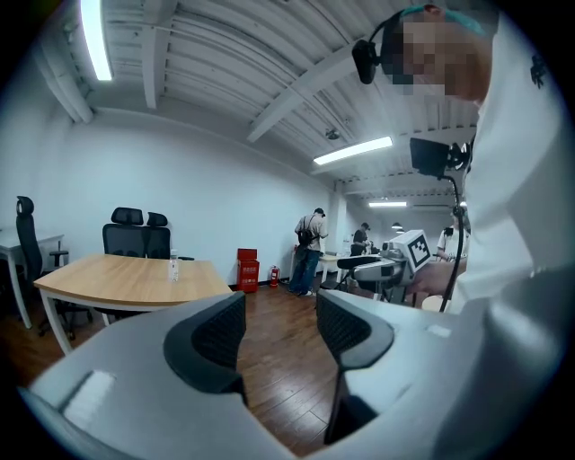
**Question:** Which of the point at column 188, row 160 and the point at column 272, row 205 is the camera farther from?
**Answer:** The point at column 272, row 205 is farther.

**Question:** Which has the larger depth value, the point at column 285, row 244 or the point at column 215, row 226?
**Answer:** That's the point at column 285, row 244.

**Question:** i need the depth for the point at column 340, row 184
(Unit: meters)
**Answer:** It's roughly 2.94 m from the lens.

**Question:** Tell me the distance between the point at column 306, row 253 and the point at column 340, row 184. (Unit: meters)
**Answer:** Somewhere around 2.03 m.

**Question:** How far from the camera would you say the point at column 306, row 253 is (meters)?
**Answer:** Somewhere near 1.77 m.

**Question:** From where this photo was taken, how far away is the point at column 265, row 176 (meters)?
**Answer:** Approximately 1.98 m.

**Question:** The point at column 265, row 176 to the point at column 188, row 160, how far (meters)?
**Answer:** They're about 1.09 m apart.

